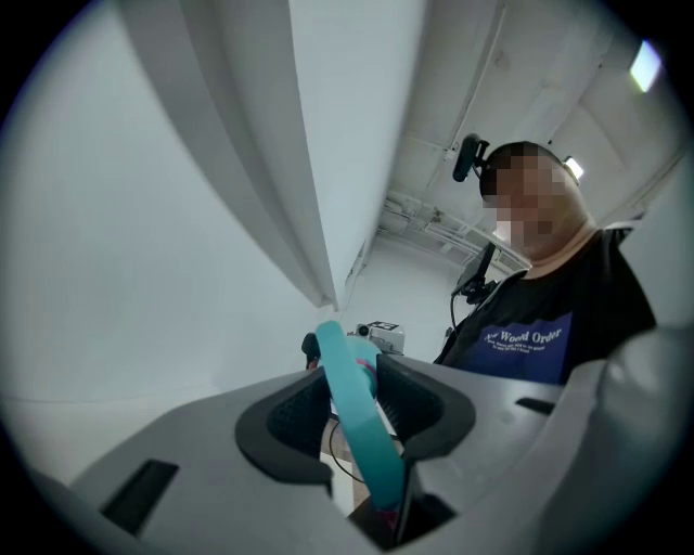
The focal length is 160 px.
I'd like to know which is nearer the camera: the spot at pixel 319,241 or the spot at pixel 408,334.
the spot at pixel 319,241
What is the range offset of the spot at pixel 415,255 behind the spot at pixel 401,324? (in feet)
about 1.4 feet
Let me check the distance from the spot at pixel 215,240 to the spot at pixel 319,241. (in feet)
about 1.2 feet
